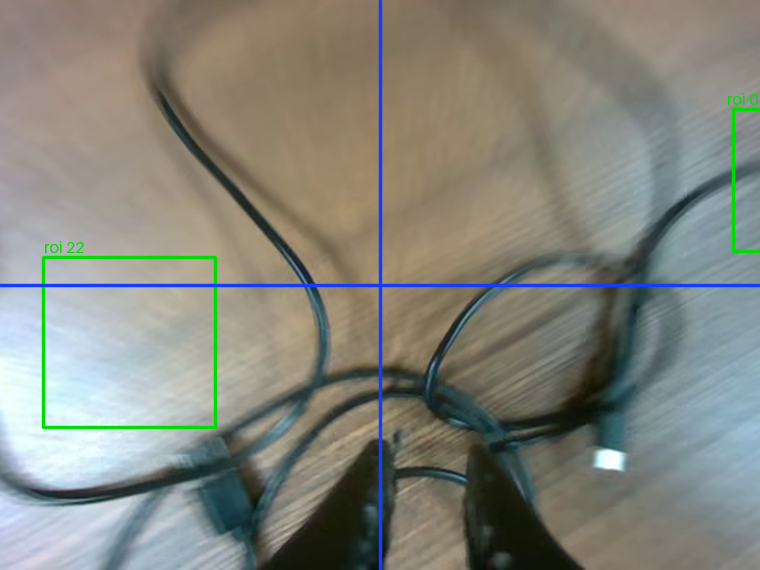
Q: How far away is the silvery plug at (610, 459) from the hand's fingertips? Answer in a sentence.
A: The silvery plug at (610, 459) is located 0.107 m from the end effector's fingertips.
